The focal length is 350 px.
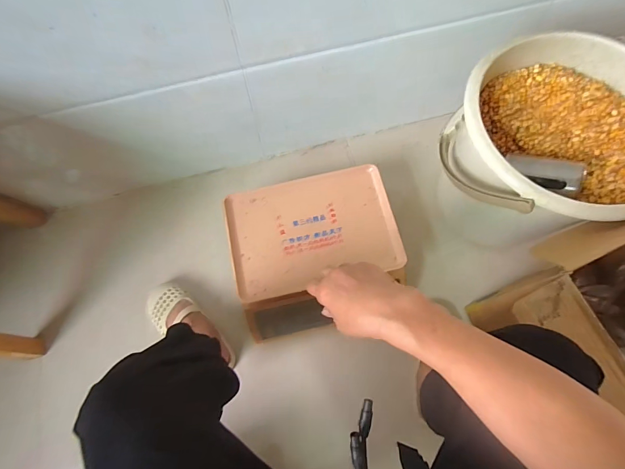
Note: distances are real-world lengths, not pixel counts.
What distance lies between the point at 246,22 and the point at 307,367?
2.121ft

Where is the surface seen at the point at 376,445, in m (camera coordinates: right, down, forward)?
(0.118, 0.392, 0.654)

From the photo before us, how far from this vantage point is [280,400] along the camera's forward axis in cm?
71.8

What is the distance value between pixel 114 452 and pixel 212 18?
55.8 cm

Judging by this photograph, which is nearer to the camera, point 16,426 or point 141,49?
point 141,49

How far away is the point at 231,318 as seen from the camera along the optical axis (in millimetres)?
787

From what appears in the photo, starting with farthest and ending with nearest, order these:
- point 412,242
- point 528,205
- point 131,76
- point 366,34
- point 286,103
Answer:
point 412,242
point 286,103
point 366,34
point 131,76
point 528,205

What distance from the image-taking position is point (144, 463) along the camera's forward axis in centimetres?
30.8

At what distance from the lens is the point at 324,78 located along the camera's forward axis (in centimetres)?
72.8

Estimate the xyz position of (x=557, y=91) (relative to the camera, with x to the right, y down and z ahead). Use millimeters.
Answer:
(438, -256, 632)

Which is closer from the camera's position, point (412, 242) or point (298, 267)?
point (298, 267)

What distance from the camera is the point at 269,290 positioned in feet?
2.219

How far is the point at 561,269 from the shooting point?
1.537 feet

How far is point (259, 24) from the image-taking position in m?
0.570

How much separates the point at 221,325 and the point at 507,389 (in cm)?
61.8

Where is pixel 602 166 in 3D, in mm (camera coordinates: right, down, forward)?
(495, -116, 606)

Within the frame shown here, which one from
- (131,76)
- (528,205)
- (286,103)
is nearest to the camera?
(528,205)

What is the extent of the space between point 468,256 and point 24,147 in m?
1.219

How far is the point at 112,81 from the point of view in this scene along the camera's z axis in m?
0.564

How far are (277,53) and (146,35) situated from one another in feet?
0.708

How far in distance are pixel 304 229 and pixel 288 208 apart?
57mm

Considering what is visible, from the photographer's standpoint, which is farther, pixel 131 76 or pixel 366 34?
pixel 366 34

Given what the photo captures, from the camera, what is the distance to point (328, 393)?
71.9 centimetres
